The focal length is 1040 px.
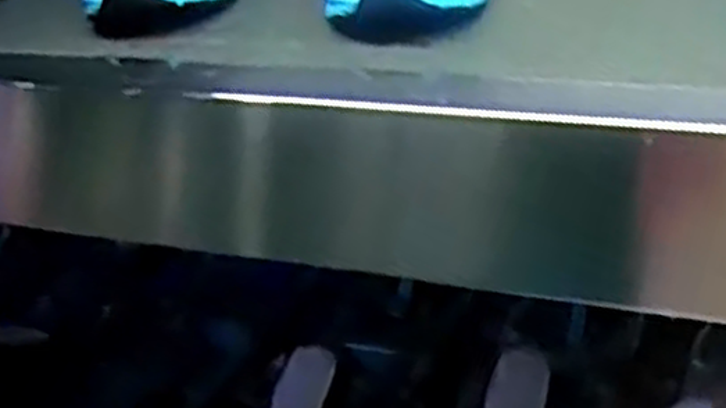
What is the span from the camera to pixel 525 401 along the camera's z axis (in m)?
0.886

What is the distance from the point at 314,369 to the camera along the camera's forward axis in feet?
3.109

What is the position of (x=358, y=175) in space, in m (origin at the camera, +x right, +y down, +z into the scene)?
(-0.003, -0.022, 0.801)

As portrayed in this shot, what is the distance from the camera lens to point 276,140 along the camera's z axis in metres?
0.706

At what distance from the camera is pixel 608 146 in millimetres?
967

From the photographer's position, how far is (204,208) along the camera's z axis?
0.659m

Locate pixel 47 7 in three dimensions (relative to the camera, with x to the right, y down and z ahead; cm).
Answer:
(-25.7, -16.0, 85.8)

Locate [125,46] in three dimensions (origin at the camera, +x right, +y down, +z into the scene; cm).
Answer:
(-14.9, -9.9, 65.7)

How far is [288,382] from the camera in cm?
95.2

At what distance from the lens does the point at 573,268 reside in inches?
39.43

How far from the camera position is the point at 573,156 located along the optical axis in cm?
95.8

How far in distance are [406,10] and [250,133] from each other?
0.557ft

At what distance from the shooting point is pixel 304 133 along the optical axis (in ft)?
2.361
